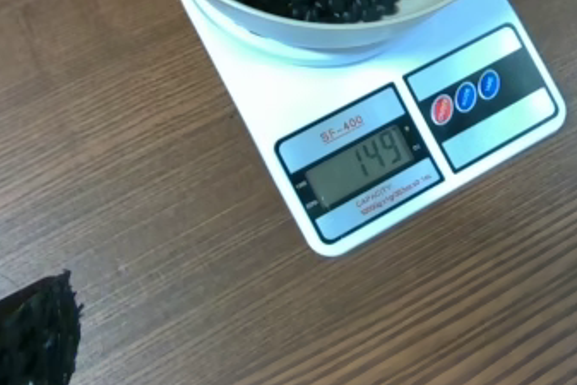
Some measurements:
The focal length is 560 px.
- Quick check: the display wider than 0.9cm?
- Yes.
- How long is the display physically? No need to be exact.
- About 5cm.
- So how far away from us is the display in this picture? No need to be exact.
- About 27cm.
